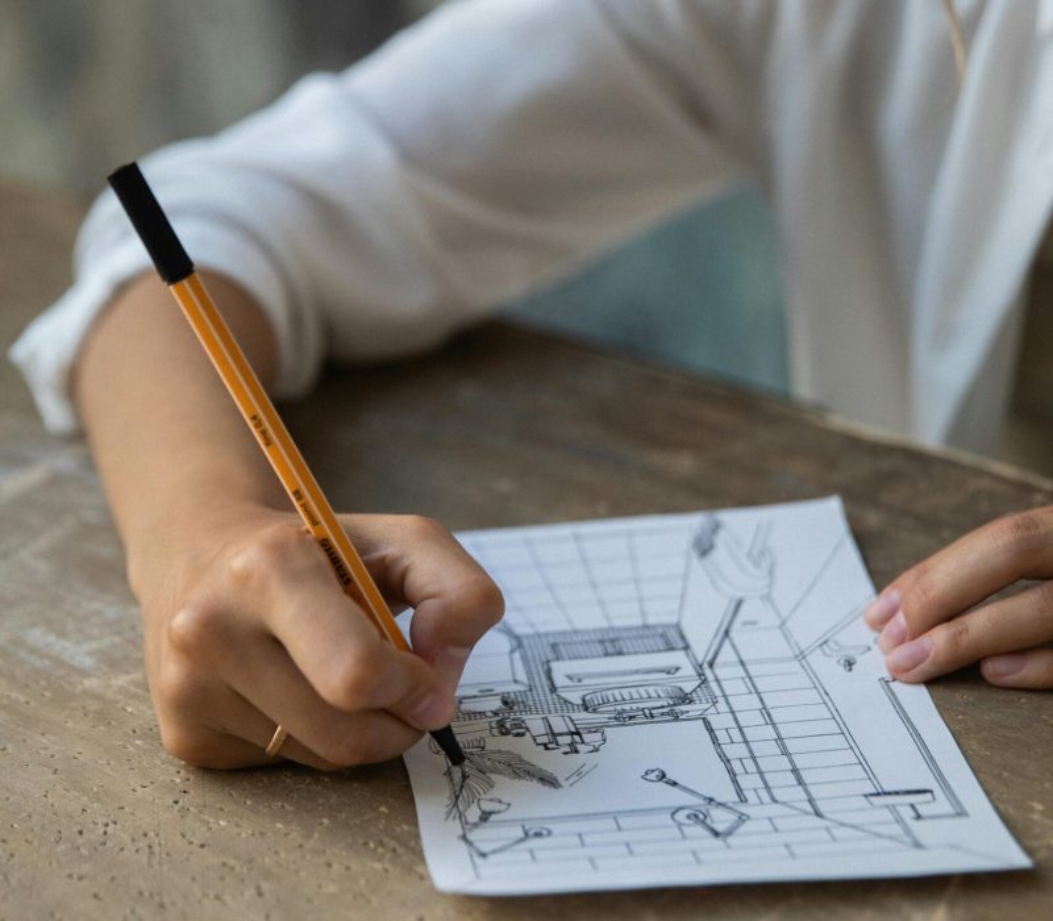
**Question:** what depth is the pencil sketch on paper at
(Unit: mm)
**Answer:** 465 millimeters

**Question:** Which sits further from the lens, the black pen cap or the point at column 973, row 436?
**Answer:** The point at column 973, row 436

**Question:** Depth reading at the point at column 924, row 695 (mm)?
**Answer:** 470 millimeters

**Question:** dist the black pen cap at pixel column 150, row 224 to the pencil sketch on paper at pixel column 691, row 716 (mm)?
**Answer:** 173 millimeters

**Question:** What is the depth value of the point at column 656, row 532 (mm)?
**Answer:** 549 millimeters

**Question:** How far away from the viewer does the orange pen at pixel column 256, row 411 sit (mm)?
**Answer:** 444 millimeters

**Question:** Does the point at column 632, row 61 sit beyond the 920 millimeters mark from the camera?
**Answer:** Nope

